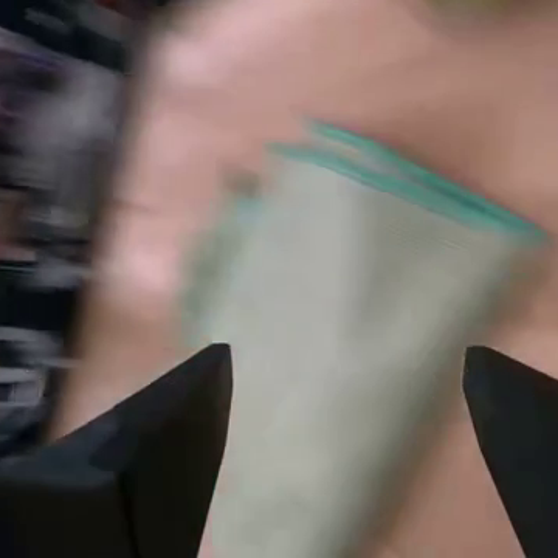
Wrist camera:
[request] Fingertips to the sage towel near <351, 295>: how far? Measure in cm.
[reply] Around 12.3cm, I'd say.
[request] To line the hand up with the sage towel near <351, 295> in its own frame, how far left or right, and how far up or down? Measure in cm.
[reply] You'd move 0.7cm to the right and 3.4cm down.
